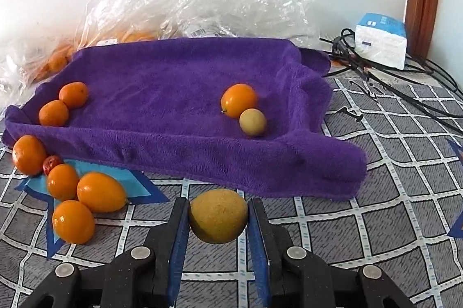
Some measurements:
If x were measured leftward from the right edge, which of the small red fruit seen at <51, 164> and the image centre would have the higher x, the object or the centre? The object.
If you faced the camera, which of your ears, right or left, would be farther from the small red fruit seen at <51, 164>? Left.
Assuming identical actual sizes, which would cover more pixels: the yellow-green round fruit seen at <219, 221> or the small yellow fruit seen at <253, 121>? The yellow-green round fruit.
